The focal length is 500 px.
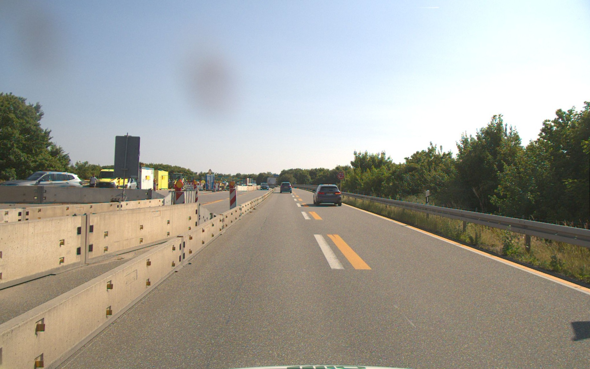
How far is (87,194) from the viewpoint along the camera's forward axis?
2729cm

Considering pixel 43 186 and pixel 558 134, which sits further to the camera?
pixel 43 186

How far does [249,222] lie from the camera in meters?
18.8

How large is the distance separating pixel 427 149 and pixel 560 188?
88.3 ft

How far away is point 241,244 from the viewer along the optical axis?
12.2 meters

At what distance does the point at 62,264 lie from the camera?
824 cm

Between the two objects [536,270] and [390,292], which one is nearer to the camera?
[390,292]

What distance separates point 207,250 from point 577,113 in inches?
609

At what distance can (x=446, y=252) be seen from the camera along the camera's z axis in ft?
37.1

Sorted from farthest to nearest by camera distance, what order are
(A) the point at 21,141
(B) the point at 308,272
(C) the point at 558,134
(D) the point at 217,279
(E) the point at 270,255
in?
(A) the point at 21,141
(C) the point at 558,134
(E) the point at 270,255
(B) the point at 308,272
(D) the point at 217,279

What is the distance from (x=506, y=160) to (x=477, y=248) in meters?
14.2

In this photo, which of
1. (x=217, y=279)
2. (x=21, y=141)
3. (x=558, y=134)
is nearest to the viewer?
(x=217, y=279)

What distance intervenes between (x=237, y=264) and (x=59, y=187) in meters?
25.0

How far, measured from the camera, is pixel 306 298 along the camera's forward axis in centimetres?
666

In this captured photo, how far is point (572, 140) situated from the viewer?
63.5ft

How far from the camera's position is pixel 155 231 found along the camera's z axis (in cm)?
1184

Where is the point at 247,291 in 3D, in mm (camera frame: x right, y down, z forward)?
(-739, 1484, 7049)

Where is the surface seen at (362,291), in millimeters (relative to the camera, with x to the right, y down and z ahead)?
(909, 1522, 7208)

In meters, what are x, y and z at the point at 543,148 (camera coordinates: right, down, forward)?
(11.13, -1.44, 22.63)

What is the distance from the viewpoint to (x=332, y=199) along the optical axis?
109 feet

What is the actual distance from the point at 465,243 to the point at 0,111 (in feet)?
172

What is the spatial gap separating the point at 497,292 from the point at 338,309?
259 centimetres

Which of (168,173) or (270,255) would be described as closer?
(270,255)
